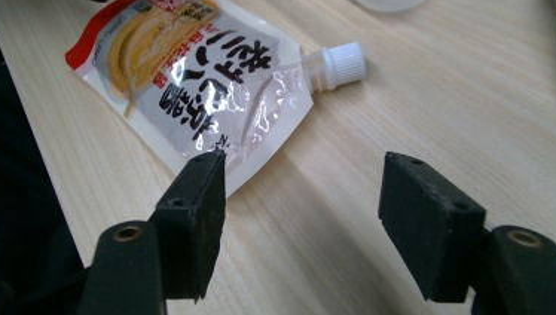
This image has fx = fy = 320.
1. Please tell me the depth of the white cap at (344,60) as seen from the camera. Report lengths in millimetres.
143
2. Please tell me the depth of the spot at (373,52) as seen from the camera. Report lengths in millimetres.
158
3. Please tell me the depth of the spot at (118,229) as seen from the camera. Report lengths in millimetres.
68
4. Please tell me the depth of the spot at (116,219) as seen from the camera. Report lengths in millimetres.
157
5. Please tell me the depth of the spot at (373,207) as seen from the camera. Report lengths in millimetres.
130
